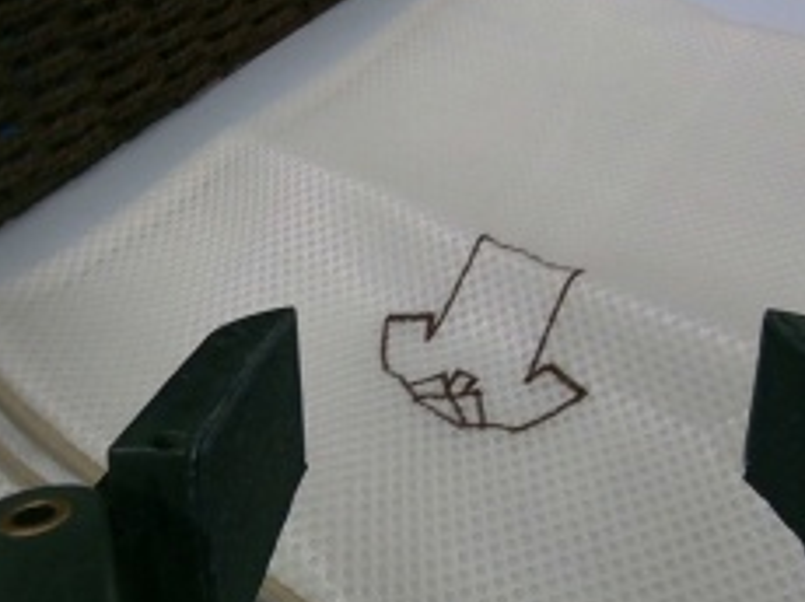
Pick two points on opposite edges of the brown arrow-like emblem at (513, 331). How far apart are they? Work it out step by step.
Physical size ≈ 5.9 cm
Endpoints: (424, 407), (579, 276)
Apparent size = √((579 - 424)² + (407 - 276)²) = 203 px
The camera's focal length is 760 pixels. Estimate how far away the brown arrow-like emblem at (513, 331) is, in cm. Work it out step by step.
Distance = focal length × physical size / apparent size = 760 × 5.9 / 203 = 22.1 cm
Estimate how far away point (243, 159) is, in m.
0.277
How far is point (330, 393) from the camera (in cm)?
20.7
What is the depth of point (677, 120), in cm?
28.7
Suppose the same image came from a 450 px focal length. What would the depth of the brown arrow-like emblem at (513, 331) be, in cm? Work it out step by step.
Distance = focal length × physical size / apparent size = 450 × 5.9 / 203 = 13.1 cm
